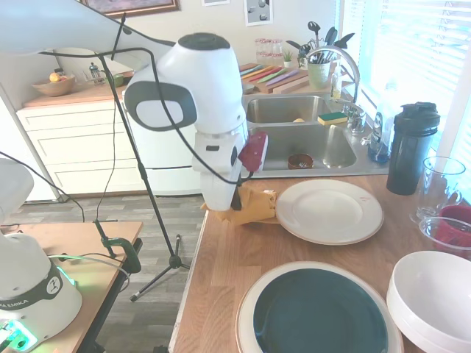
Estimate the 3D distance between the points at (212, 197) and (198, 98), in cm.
15.7
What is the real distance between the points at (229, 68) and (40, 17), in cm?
25.5
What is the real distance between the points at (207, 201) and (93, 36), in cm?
32.0
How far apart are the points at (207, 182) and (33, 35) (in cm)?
30.7
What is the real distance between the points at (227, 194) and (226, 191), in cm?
0.7
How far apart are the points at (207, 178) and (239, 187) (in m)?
0.146
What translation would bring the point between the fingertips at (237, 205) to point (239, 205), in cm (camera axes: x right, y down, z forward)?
0.5, -0.2, -1.8
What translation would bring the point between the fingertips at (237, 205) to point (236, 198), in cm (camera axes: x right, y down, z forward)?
-0.2, -1.9, -4.0
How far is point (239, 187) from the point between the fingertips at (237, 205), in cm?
5.4
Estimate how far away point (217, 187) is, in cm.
45.5
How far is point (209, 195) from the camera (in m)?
0.469
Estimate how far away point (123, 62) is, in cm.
49.6
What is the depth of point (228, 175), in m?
0.453
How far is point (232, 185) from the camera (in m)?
0.506
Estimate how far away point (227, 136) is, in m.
0.452
